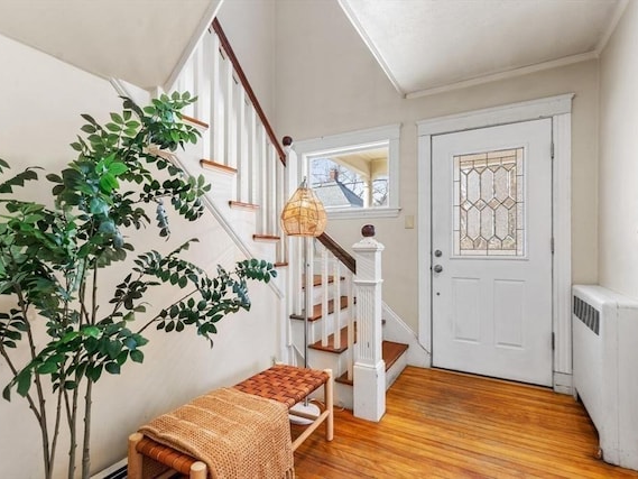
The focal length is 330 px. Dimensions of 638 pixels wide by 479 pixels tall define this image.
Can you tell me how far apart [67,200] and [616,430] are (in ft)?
8.25

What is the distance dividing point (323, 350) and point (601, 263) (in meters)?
2.03

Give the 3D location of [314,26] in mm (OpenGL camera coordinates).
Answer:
(-44, 2264, -3464)

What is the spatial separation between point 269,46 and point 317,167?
59.9 inches

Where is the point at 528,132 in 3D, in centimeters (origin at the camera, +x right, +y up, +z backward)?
(163, 83, -250)

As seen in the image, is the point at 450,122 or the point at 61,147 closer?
the point at 61,147

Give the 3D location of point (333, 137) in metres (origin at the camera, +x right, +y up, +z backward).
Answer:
(0.15, 1.03, -3.29)

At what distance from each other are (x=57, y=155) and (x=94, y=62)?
0.43 meters

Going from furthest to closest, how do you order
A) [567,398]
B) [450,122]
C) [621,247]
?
[450,122], [567,398], [621,247]

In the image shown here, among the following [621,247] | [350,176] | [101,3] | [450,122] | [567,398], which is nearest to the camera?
[101,3]

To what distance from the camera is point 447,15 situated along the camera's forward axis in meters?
1.93

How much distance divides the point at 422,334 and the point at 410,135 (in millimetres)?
1796

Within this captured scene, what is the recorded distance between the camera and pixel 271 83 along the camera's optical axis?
12.2 ft

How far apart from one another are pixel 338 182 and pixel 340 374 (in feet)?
6.43

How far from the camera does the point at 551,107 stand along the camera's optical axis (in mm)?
2424

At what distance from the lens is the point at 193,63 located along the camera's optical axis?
6.06 feet

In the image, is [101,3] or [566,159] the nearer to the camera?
[101,3]

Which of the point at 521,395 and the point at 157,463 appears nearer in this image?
the point at 157,463

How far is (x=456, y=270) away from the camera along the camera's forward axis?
2.76m

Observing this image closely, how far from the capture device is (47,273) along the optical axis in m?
0.91

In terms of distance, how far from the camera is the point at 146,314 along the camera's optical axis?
61.8 inches

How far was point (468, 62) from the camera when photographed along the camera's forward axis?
2.44 meters

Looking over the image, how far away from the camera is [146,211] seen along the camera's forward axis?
1.57 meters
